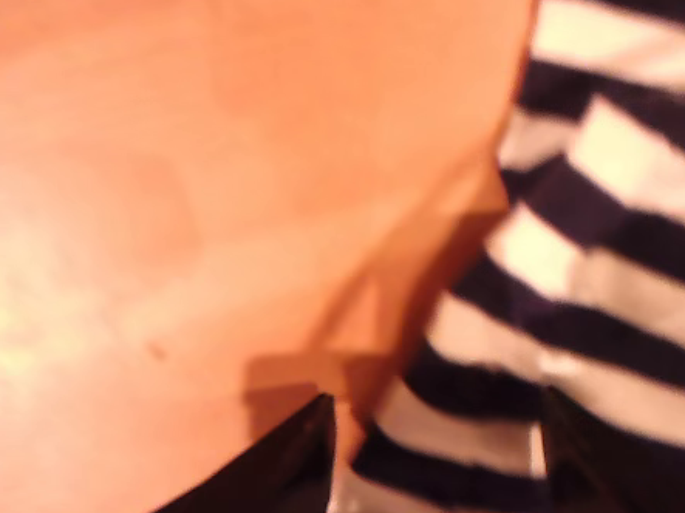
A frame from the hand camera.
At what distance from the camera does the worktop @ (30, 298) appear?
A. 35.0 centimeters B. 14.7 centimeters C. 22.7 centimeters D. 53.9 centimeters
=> B
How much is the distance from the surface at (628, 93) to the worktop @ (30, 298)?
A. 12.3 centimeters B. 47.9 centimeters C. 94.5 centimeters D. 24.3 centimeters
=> A
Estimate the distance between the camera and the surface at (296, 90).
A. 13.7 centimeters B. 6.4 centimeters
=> A
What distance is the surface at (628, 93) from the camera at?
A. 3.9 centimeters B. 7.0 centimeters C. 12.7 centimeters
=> C
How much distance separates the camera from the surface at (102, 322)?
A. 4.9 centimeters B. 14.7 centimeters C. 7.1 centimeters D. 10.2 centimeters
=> B
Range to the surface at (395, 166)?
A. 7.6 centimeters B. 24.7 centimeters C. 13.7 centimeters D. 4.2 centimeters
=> C
